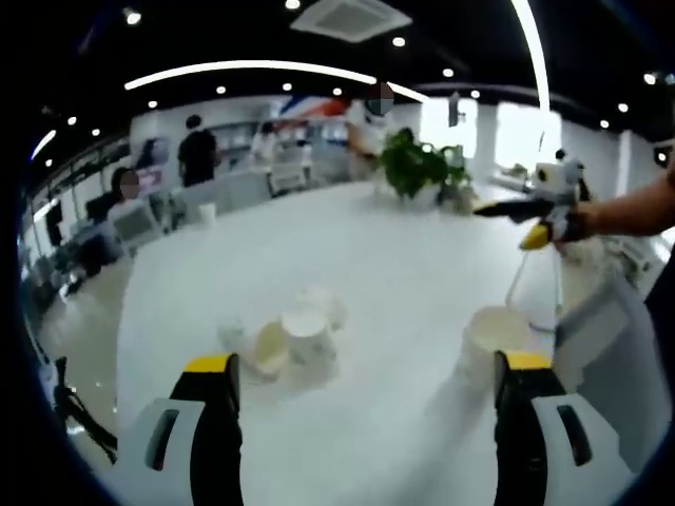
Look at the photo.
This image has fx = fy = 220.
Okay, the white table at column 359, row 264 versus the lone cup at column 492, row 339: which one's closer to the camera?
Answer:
lone cup
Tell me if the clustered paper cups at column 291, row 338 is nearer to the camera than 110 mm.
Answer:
No.
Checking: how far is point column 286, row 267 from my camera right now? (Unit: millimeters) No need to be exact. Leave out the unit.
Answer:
544
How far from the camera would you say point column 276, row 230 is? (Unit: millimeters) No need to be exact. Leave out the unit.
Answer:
769
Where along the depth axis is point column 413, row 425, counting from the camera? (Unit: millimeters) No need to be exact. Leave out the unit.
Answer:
210
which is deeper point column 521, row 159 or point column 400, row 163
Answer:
point column 521, row 159
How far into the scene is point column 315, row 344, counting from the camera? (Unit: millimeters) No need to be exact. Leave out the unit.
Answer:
235
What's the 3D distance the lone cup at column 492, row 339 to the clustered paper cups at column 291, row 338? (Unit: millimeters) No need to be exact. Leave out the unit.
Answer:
219
